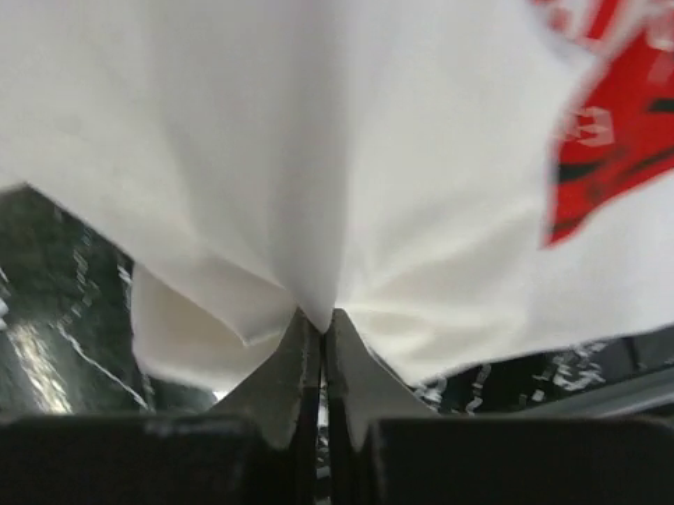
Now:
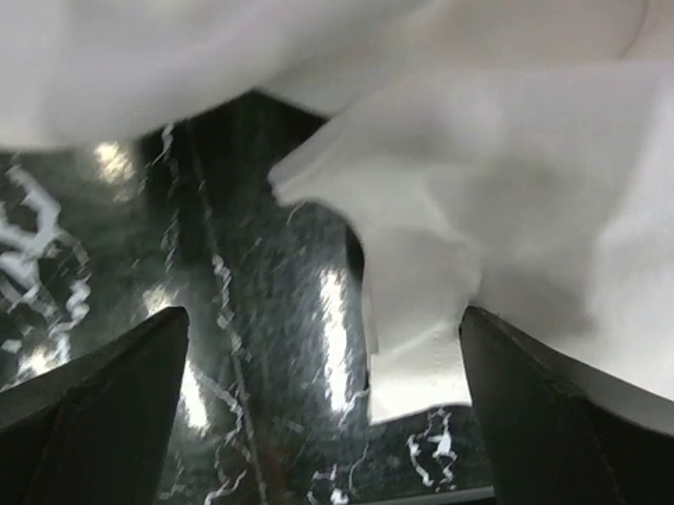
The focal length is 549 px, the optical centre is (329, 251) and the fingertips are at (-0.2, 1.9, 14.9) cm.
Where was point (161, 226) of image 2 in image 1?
[74, 246]
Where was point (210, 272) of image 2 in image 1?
[116, 280]
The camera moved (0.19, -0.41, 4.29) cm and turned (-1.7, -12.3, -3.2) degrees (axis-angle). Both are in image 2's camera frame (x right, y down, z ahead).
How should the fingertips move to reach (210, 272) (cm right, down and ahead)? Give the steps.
Match in image 1: (116, 280)
Lens distortion: small
Corrected for the turn = (116, 280) rotated by (1.7, 12.3, 3.2) degrees = (242, 254)
Shift in x = 242 - 210 = 32 px
Pixels from centre = 242 - 329 = -87 px
Depth = (focal length * move right - pixels from centre * move ahead) / shift = (549 * 0.19 - (-87) * 4.29) / 32 = (104.31 - (-373.23)) / 32 = 477.54 / 32 = 14.9 cm
Right of the camera = (x - centre x) * depth / focal length = (210 - 329) * 14.9 / 549 = -3.2 cm
Down from the camera = (y - centre y) * depth / focal length = (272 - 251) * 14.9 / 549 = 0.6 cm
From the fingertips = (right, down, depth) - fingertips = (-3.2, 0.6, 14.9) - (-0.2, 1.9, 14.9) = (-3.0, -1.3, 0.0) cm
Between the fingers? maybe
